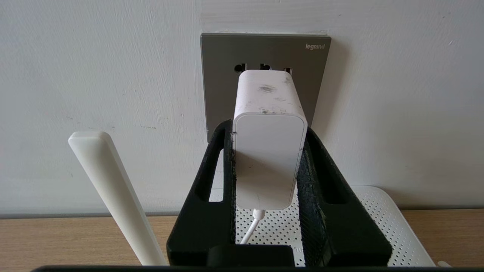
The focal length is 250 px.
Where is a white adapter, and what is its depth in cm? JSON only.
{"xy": [269, 127], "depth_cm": 9.1}
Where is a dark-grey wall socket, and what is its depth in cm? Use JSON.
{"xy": [293, 52], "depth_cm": 16.5}
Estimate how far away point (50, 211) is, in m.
0.276
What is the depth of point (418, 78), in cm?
18.8
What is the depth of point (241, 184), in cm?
10.8
